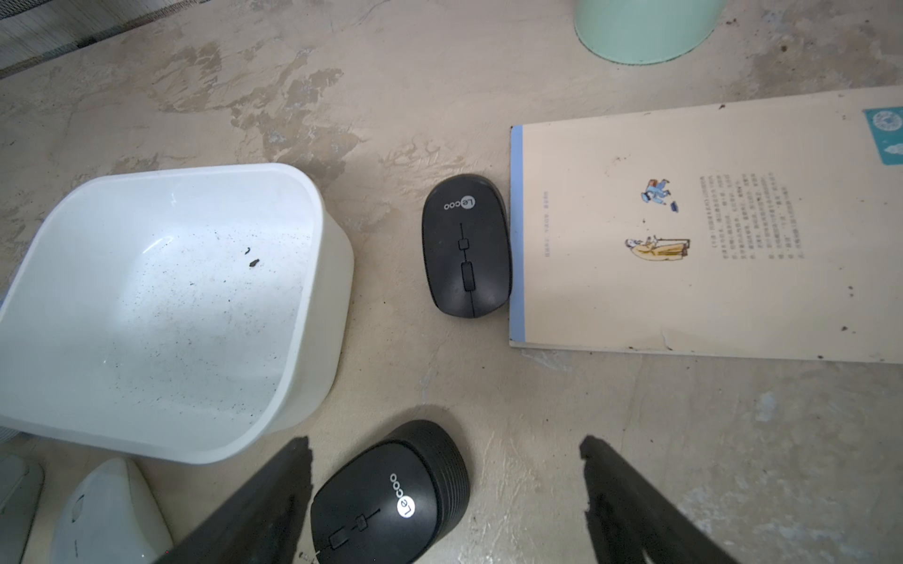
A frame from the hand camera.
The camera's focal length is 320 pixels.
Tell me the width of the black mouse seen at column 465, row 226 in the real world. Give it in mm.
56 millimeters
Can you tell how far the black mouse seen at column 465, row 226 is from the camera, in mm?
206 millimeters
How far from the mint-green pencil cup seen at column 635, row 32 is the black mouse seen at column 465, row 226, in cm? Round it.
19 centimeters
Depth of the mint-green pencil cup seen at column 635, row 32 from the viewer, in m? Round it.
0.23 meters
